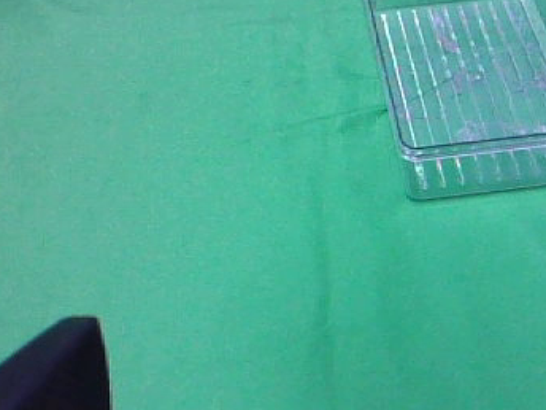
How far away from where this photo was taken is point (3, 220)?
1.526ft

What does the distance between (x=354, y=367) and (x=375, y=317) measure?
1.16 inches

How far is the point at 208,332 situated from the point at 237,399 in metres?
0.039

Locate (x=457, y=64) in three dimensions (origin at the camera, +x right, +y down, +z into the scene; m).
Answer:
(0.122, -0.093, 0.506)

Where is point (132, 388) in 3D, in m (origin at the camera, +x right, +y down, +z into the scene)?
(-0.067, 0.088, 0.393)

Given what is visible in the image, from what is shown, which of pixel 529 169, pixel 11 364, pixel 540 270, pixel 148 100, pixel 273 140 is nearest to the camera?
pixel 11 364

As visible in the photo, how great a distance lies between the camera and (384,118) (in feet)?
1.584

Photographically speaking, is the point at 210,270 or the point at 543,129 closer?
the point at 210,270

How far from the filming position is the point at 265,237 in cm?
43.8

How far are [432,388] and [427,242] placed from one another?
0.083m

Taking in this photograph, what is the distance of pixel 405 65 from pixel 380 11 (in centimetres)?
5.9

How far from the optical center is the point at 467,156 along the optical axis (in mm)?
442

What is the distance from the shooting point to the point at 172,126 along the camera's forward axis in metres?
0.498

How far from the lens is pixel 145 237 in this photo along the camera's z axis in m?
0.447

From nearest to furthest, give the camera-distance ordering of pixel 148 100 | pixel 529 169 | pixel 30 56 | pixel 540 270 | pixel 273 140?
pixel 540 270
pixel 529 169
pixel 273 140
pixel 148 100
pixel 30 56

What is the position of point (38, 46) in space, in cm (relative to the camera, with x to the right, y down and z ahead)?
(-16.0, -10.9, 55.5)

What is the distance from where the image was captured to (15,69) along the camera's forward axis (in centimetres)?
54.4

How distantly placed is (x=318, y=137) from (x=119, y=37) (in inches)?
6.74

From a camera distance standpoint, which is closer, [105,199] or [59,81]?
[105,199]

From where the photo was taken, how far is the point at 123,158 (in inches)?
19.09

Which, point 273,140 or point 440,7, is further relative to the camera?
point 440,7

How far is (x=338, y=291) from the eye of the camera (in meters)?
0.412

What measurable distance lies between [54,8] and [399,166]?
0.942ft
